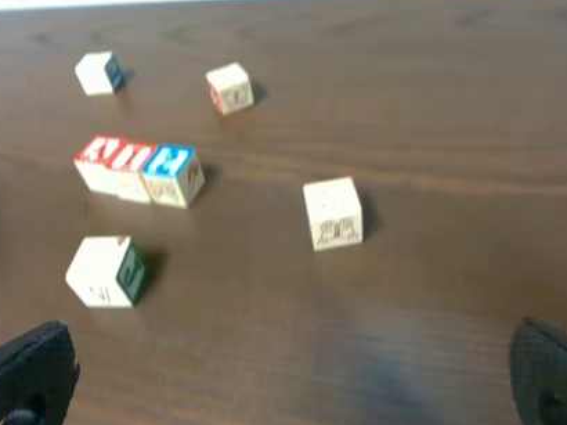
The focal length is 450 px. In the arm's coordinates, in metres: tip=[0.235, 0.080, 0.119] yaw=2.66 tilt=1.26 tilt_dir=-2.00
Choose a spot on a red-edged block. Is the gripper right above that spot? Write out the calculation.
Red-edged block: pixel (127, 159)
Going straight down, the gripper lands: below the image
Error right in the image ≈ -0.128 m
Error up in the image ≈ 0.201 m
Image right, in the arm's axes = (cos(yaw), sin(yaw)) = (cos(2.66), sin(2.66)) = (-0.886, 0.463)
Image up, in the arm's axes = (-sin(yaw), cos(yaw)) = (-0.463, -0.886)
Move = error right × image right + error up × image up = -0.128 × (-0.886, 0.463) + 0.201 × (-0.463, -0.886) = (0.020, -0.237) m
Goal = tip + move = (0.235, 0.080) + (0.020, -0.237) = (0.255, -0.157) m
Length of the move = √(0.020² + (-0.237)²) = 0.238 m
Lined up (within 0.02 m)? 0.238 ≥ 0.02, so no
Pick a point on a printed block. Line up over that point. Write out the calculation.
Printed block: pixel (173, 170)
Going straight down, the gripper lands: below the image
Error right in the image ≈ -0.091 m
Error up in the image ≈ 0.185 m
Image right, in the arm's axes = (cos(yaw), sin(yaw)) = (cos(2.66), sin(2.66)) = (-0.886, 0.463)
Image up, in the arm's axes = (-sin(yaw), cos(yaw)) = (-0.463, -0.886)
Move = error right × image right + error up × image up = -0.091 × (-0.886, 0.463) + 0.185 × (-0.463, -0.886) = (-0.005, -0.206) m
Goal = tip + move = (0.235, 0.080) + (-0.005, -0.206) = (0.230, -0.126) m
Length of the move = √((-0.005)² + (-0.206)²) = 0.206 m
Lined up to begin with (within 0.02 m)? 0.206 ≥ 0.02, so no
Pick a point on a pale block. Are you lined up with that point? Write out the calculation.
Pale block: pixel (228, 79)
Going straight down, the gripper lands: below the image
Error right in the image ≈ -0.064 m
Error up in the image ≈ 0.298 m
Image right, in the arm's axes = (cos(yaw), sin(yaw)) = (cos(2.66), sin(2.66)) = (-0.886, 0.463)
Image up, in the arm's axes = (-sin(yaw), cos(yaw)) = (-0.463, -0.886)
Move = error right × image right + error up × image up = -0.064 × (-0.886, 0.463) + 0.298 × (-0.463, -0.886) = (-0.081, -0.294) m
Goal = tip + move = (0.235, 0.080) + (-0.081, -0.294) = (0.154, -0.214) m
Length of the move = √((-0.081)² + (-0.294)²) = 0.305 m
Lined up (within 0.02 m)? 0.305 ≥ 0.02, so no
